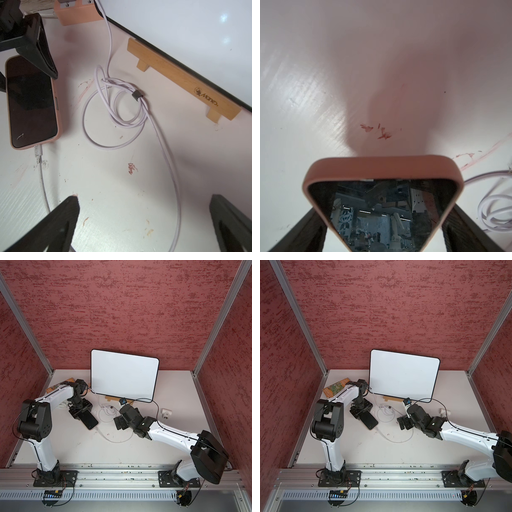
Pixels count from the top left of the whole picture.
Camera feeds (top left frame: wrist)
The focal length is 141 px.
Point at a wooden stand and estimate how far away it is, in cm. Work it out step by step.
Pixel: (181, 78)
Edges: (126, 48), (233, 118)
Apparent size = √((233 − 126)² + (118 − 48)²) = 128 px
Real size ≈ 19.0 cm
Depth = focal length × real size / apparent size = 141 × 19.0 / 128 = 20.9 cm
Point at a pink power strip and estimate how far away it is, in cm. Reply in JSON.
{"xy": [78, 11], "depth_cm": 31.7}
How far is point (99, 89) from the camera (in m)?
0.262
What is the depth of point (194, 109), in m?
0.246
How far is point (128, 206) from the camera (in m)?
0.199
